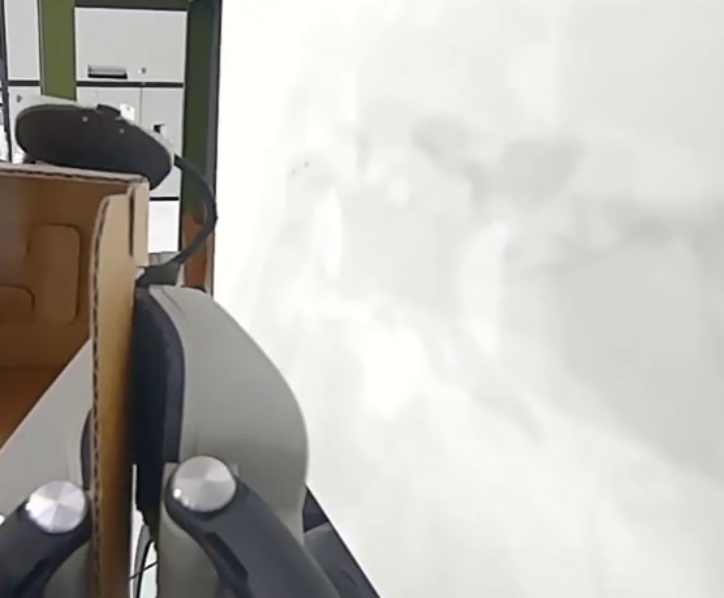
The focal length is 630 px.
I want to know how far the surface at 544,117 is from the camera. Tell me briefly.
About 11.1 inches from the camera.
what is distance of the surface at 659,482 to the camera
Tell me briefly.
It's roughly 9.7 inches from the lens.
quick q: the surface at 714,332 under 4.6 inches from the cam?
no
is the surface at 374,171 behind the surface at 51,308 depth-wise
yes
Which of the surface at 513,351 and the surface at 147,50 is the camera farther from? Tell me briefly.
the surface at 147,50
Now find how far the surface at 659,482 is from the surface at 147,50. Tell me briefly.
About 53.3 inches.
